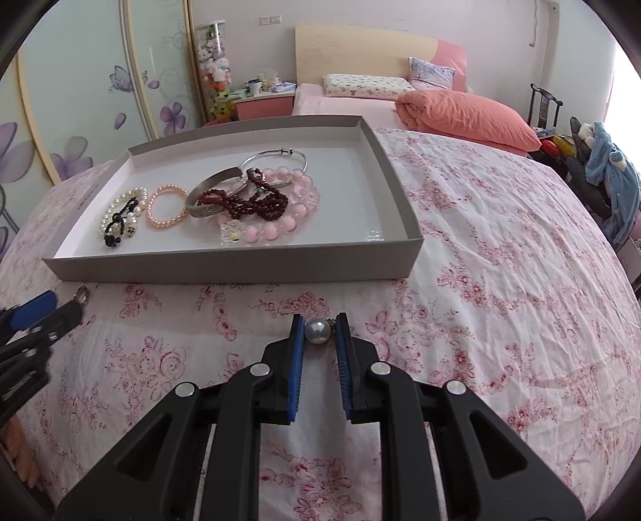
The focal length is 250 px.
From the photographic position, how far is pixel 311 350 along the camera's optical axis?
0.12m

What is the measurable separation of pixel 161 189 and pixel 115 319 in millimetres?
145

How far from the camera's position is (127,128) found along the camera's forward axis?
0.93 meters

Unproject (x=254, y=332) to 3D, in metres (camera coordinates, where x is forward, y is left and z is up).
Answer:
(0.126, 0.035, -0.039)

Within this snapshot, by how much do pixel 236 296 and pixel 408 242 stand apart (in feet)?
0.33

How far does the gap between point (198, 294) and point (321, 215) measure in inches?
4.07

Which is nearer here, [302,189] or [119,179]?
[302,189]

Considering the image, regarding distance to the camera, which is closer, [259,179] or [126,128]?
[259,179]

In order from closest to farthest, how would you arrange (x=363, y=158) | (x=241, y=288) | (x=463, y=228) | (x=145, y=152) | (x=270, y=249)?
1. (x=270, y=249)
2. (x=241, y=288)
3. (x=463, y=228)
4. (x=363, y=158)
5. (x=145, y=152)

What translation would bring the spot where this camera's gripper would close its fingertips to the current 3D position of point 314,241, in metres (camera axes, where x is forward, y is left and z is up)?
(0.036, 0.005, 0.049)

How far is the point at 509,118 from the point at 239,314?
1.35m

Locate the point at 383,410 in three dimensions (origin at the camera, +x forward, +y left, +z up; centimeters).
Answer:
(6.2, -1.9, -4.4)

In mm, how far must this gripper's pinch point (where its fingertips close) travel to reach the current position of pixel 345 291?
26

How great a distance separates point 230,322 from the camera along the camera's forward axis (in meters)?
0.13

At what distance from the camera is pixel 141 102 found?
37.66 inches

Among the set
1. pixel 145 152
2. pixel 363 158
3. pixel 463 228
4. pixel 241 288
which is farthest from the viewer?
pixel 145 152

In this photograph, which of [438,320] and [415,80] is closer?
[438,320]

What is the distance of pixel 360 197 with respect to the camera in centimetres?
19.6

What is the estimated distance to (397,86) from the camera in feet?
4.47

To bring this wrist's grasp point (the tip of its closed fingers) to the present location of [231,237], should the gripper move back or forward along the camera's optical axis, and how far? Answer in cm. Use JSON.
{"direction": "forward", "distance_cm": 3.5}

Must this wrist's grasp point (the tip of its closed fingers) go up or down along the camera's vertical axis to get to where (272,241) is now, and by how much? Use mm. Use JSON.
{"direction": "up", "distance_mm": 49}

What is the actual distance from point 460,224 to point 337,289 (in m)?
0.12

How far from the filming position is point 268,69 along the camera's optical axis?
1.57 meters

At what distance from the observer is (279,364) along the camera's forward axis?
0.08 meters

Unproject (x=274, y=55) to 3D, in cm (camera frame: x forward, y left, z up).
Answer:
(148.0, 37.5, 167.6)

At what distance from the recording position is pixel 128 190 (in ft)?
0.69

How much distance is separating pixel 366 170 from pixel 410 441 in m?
0.22
